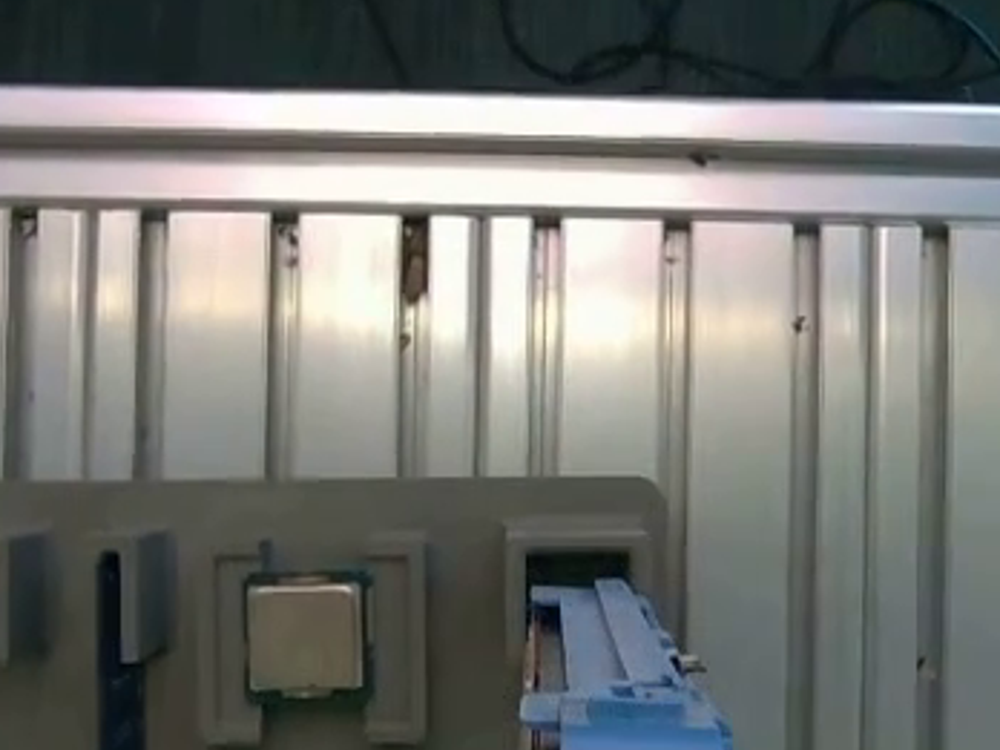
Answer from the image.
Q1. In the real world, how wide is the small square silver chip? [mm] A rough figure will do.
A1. About 33mm.

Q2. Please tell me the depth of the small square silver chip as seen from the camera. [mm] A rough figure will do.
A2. About 323mm.

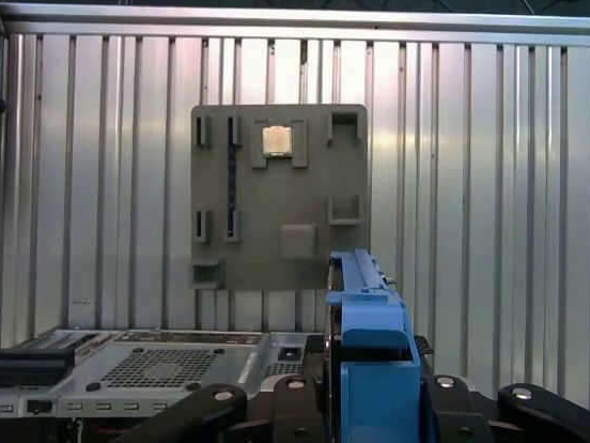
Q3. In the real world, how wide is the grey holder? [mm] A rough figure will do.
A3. About 206mm.

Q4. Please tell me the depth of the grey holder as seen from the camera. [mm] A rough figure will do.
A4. About 499mm.

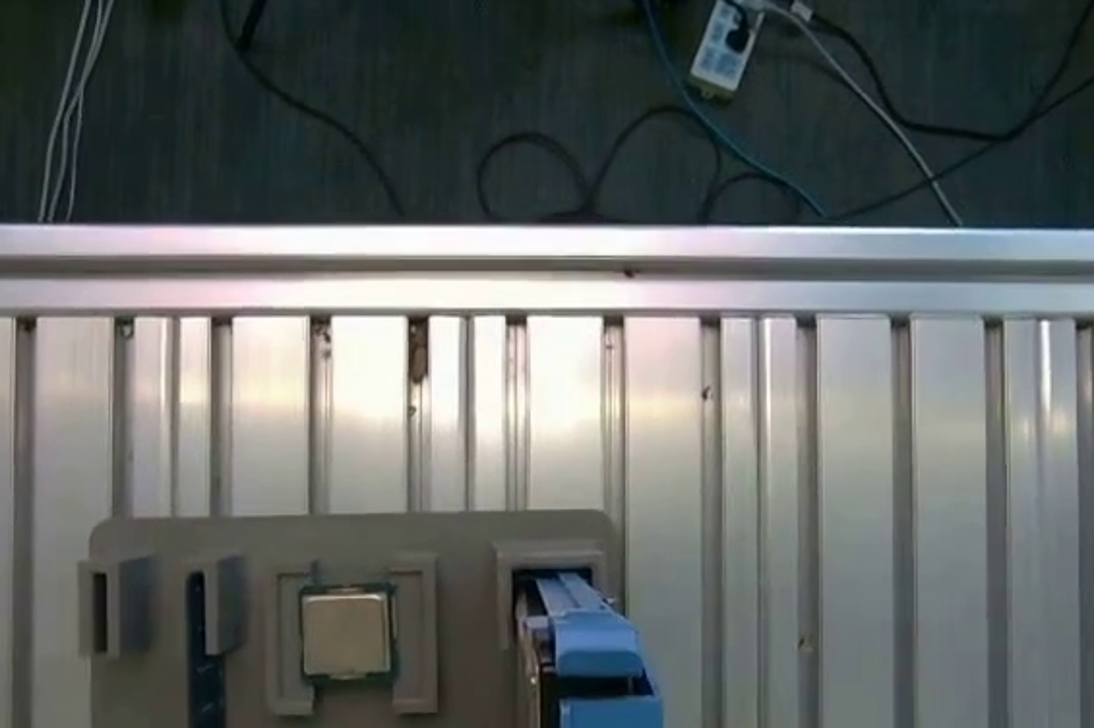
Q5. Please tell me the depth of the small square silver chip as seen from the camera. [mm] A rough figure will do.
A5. About 288mm.

